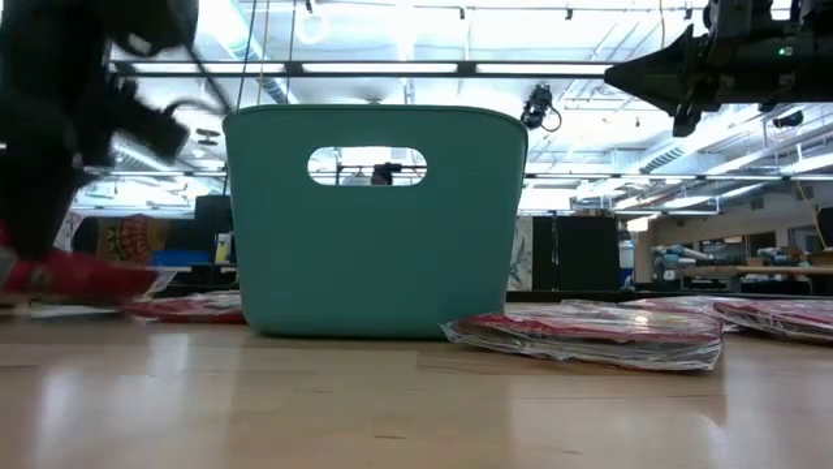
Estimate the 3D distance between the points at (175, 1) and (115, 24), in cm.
3.8
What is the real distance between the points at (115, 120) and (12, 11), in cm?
8.2
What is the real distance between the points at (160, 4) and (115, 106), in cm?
8.2
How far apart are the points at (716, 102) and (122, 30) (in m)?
0.48
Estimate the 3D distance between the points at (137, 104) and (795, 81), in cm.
51.7
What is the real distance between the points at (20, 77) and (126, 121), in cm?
5.9
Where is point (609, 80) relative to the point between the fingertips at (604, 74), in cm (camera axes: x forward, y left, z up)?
-0.6, -0.3, -0.7
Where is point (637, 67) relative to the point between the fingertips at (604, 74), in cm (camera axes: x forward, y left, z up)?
-2.4, -2.1, -0.2
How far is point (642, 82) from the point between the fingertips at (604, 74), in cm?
4.2
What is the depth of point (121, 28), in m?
0.26
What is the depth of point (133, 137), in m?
0.30
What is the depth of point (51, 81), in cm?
27.4
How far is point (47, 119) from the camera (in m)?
0.22
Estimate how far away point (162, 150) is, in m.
0.31
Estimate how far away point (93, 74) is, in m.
0.29
